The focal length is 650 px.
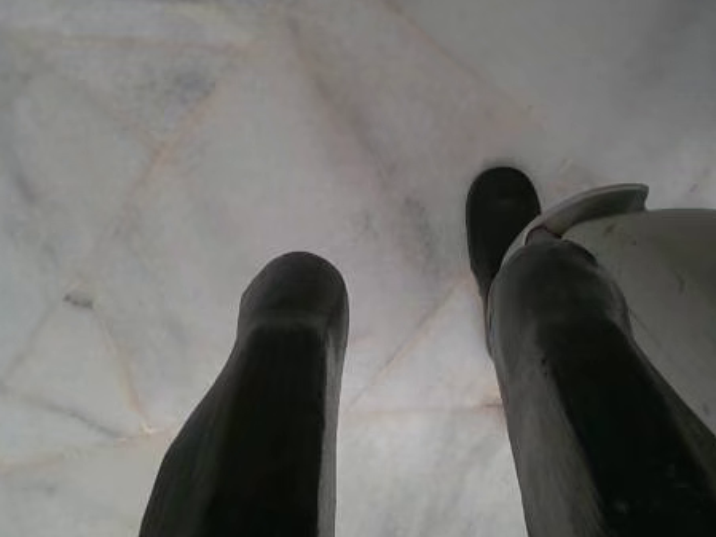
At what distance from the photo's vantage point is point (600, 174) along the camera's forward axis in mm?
570

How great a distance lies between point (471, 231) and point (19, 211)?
1.430ft

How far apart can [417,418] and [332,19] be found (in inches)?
14.79

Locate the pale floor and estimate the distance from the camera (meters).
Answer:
[98, 115], 0.616 meters

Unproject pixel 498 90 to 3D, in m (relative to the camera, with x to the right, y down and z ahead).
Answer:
(0.124, -0.158, 0.569)

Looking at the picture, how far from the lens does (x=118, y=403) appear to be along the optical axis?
2.165 feet

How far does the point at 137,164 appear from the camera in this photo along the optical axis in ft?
2.03

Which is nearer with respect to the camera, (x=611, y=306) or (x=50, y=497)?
(x=611, y=306)

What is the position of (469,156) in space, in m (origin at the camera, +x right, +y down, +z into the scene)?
(0.100, -0.100, 0.581)

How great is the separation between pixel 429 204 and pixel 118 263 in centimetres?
30.5

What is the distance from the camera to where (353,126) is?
0.59 meters

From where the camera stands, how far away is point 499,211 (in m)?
0.57

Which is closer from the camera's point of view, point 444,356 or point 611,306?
point 611,306

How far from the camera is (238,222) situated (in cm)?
61.5

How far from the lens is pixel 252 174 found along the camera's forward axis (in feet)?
1.99

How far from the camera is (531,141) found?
1.877 feet

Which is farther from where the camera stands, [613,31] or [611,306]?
[613,31]

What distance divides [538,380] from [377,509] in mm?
611
